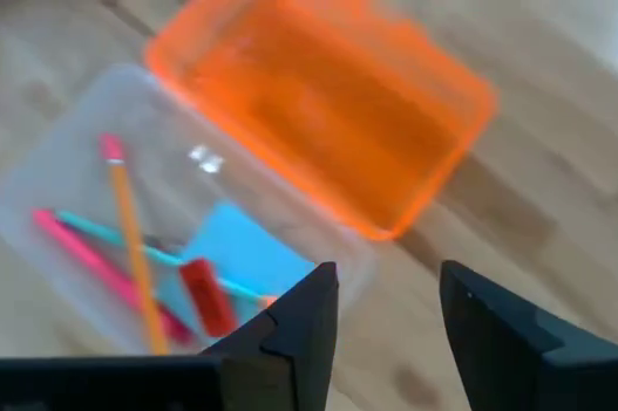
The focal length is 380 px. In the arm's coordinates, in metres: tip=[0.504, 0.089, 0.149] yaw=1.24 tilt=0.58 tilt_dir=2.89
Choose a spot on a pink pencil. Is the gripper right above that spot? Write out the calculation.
Pink pencil: pixel (113, 279)
Spot straight below the gripper: (386, 289)
Error right in the image: about -0.182 m
Error up in the image: about 0.005 m
Image right, in the arm's axes = (cos(yaw), sin(yaw)) = (cos(1.24), sin(1.24)) = (0.325, 0.946)
Image up, in the arm's axes = (-sin(yaw), cos(yaw)) = (-0.946, 0.325)
Move = error right * image right + error up * image up = -0.182 * (0.325, 0.946) + 0.005 * (-0.946, 0.325) = (-0.064, -0.171) m
New position = tip + move = (0.504, 0.089) + (-0.064, -0.171) = (0.440, -0.082) m
Distance to move = sqrt((-0.064)^2 + (-0.171)^2) = 0.183 m
Lined up (within 0.02 m)? 0.183 >= 0.02, so no
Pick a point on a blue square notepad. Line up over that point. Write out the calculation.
Blue square notepad: pixel (253, 261)
Spot straight below the gripper: (386, 289)
Error right in the image: about -0.081 m
Error up in the image: about 0.015 m
Image right, in the arm's axes = (cos(yaw), sin(yaw)) = (cos(1.24), sin(1.24)) = (0.325, 0.946)
Image up, in the arm's axes = (-sin(yaw), cos(yaw)) = (-0.946, 0.325)
Move = error right * image right + error up * image up = -0.081 * (0.325, 0.946) + 0.015 * (-0.946, 0.325) = (-0.041, -0.072) m
New position = tip + move = (0.504, 0.089) + (-0.041, -0.072) = (0.463, 0.017) m
Distance to move = sqrt((-0.041)^2 + (-0.072)^2) = 0.083 m
Lined up already (within 0.02 m)? 0.083 >= 0.02, so no
